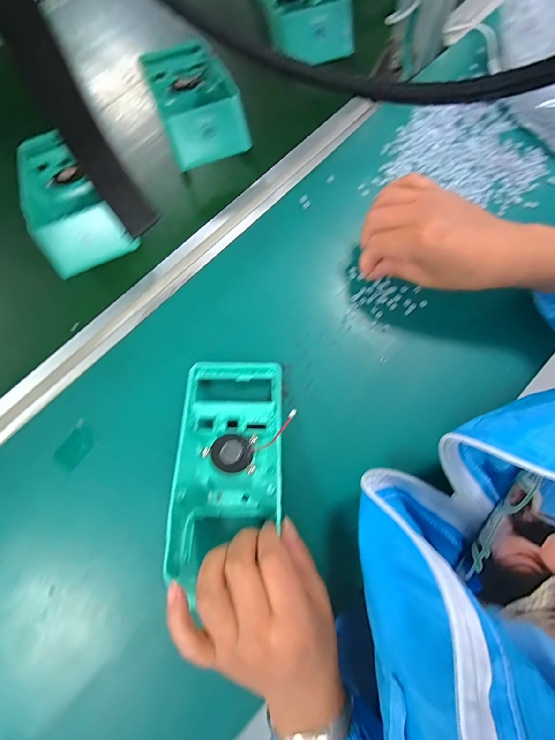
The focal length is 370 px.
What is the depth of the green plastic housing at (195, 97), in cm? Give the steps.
Opposite edges: (177, 45), (222, 160)
Real size ≈ 13.3 cm
Apparent size = sqrt((222 - 177)^2 + (160 - 45)^2) = 123 px
Depth = focal length * real size / apparent size = 370 * 13.3 / 123 = 40.0 cm
